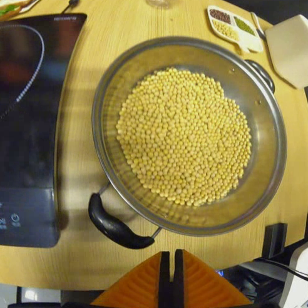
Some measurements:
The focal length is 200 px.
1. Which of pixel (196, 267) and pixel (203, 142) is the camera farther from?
pixel (203, 142)
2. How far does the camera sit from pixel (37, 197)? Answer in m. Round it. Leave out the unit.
0.17
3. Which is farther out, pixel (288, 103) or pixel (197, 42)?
pixel (288, 103)
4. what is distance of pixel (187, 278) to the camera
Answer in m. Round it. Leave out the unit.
0.09
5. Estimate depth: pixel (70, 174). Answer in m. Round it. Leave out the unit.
0.20
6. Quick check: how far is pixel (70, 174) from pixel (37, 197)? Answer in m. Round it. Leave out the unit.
0.05
